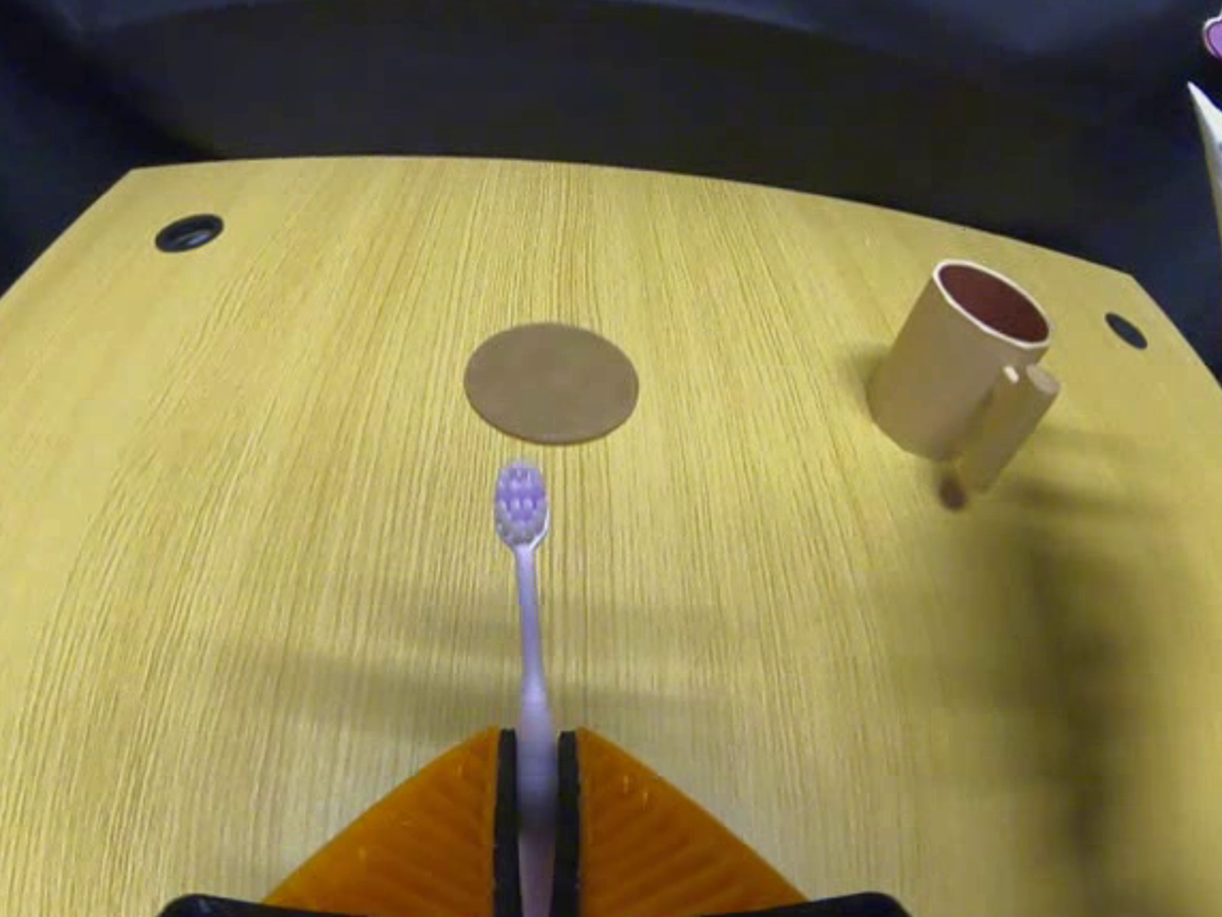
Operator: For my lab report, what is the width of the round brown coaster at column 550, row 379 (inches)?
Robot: 3 in
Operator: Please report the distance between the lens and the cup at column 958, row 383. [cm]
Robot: 29 cm
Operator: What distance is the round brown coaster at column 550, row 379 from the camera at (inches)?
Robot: 13 in
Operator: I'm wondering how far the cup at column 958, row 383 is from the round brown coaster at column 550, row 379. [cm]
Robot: 20 cm
